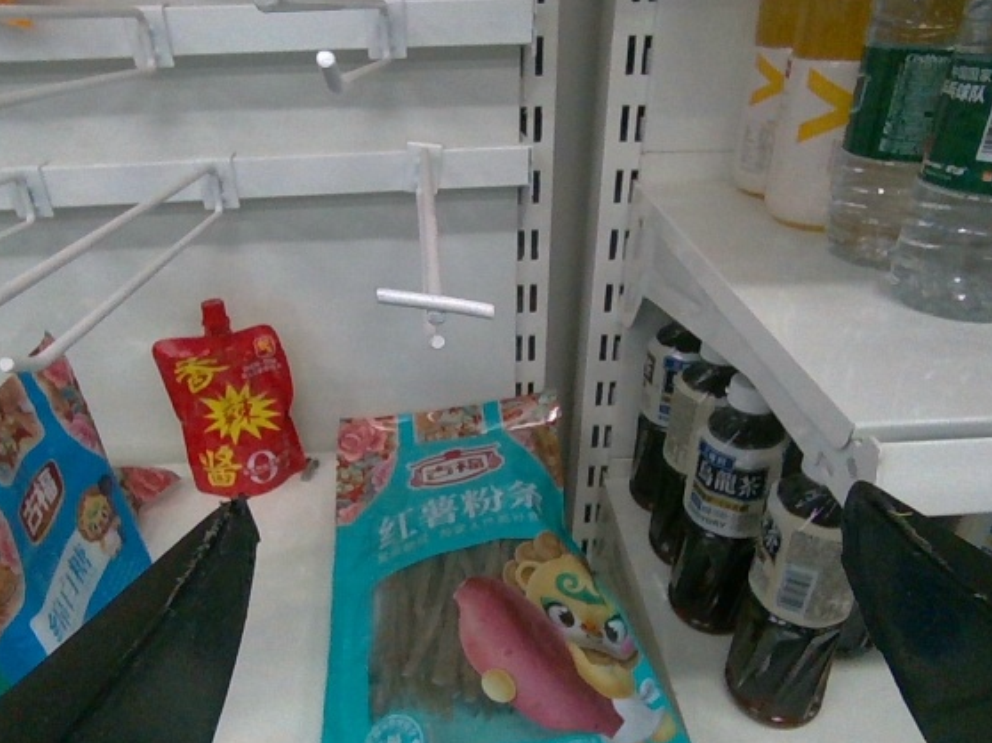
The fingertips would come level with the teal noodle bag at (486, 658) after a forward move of 7.5 in.
